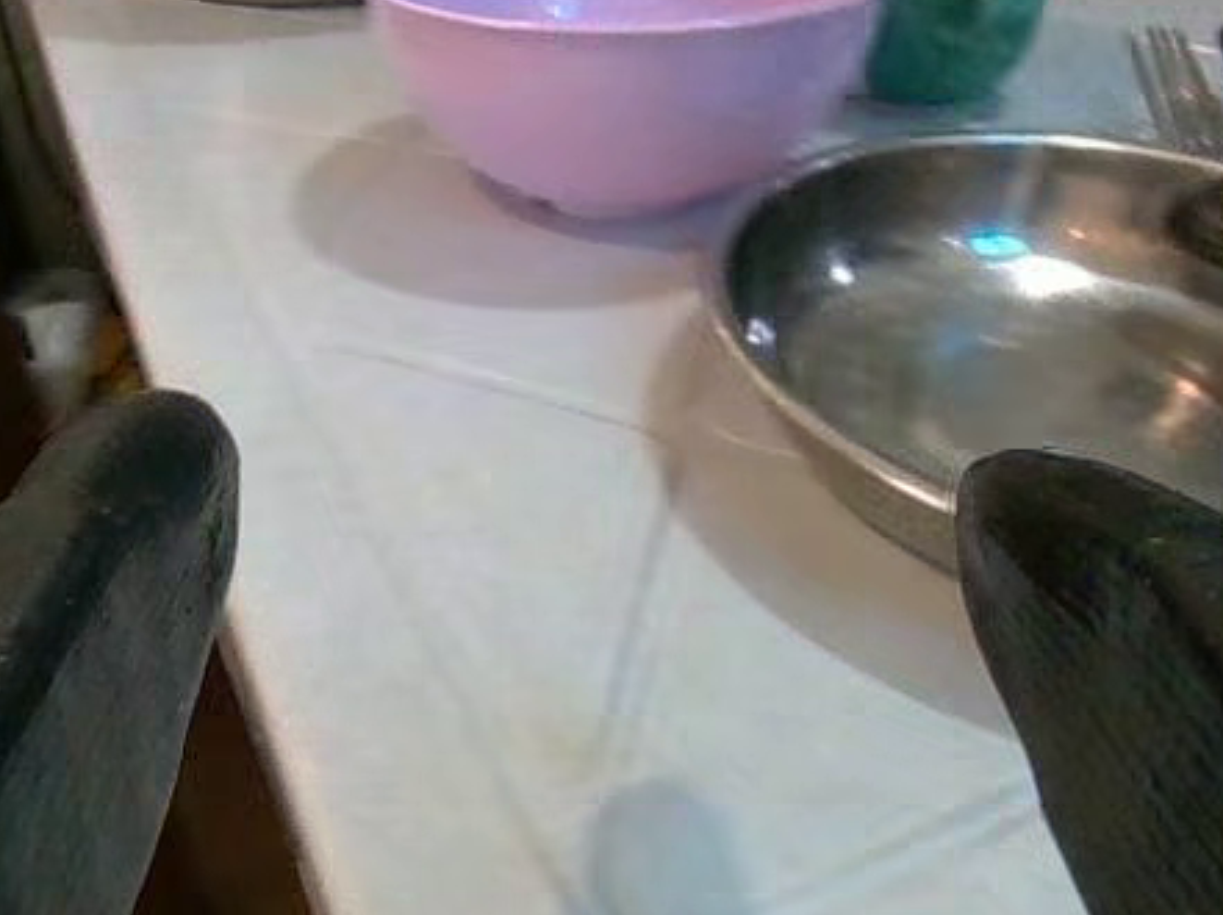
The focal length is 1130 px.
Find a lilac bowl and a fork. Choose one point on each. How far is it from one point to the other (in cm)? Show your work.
Lilac bowl: pixel (625, 56), depth ≈ 24.8 cm
Fork: pixel (1191, 115), depth ≈ 35.9 cm
Gap across the image ≈ 19.3 cm
Depth gap = 35.9 - 24.8 = 11.1 cm
Total distance = √(gap across the image² + depth gap²) = √(19.3² + 11.1²) = 22.3 cm
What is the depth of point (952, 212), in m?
0.28
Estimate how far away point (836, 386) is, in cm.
24.0
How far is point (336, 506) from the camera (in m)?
0.22
